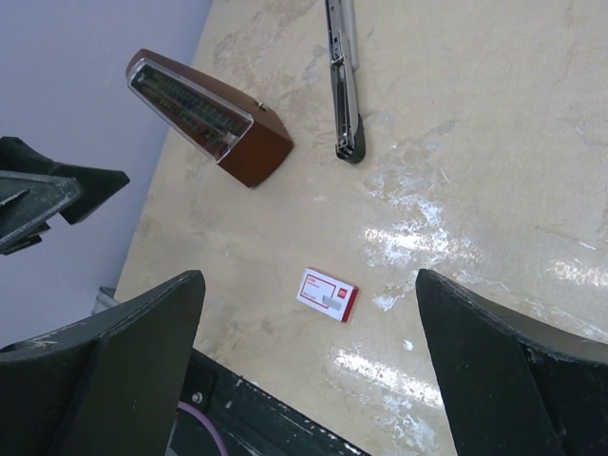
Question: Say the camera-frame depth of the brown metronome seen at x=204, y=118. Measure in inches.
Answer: About 17.4 inches.

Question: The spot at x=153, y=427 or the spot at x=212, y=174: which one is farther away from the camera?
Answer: The spot at x=212, y=174.

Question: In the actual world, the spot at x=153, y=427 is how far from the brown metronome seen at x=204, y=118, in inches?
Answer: About 15.6 inches.

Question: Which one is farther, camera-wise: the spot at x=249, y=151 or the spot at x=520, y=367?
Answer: The spot at x=249, y=151.

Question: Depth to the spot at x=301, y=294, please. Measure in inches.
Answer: About 16.8 inches.

